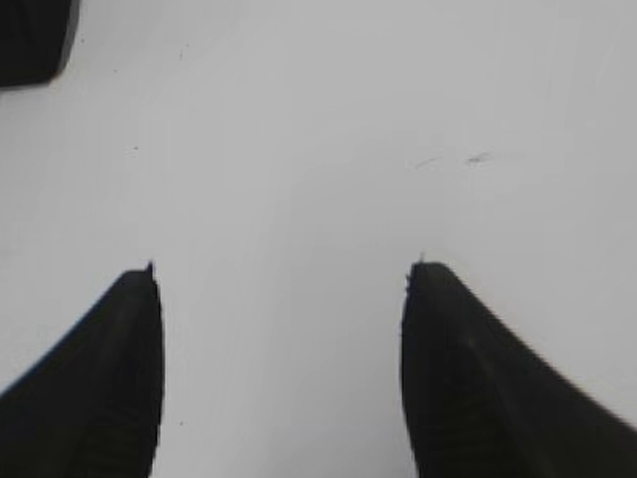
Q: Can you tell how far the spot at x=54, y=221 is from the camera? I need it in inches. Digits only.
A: 14.4
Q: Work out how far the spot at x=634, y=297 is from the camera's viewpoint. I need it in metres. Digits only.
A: 0.352
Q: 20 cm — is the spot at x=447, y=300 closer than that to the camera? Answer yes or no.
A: yes
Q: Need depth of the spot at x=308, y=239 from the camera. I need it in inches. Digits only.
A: 14.3
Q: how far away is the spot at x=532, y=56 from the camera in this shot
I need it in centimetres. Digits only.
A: 41.7
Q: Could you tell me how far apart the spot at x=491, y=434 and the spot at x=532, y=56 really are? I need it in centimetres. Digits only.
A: 36.7
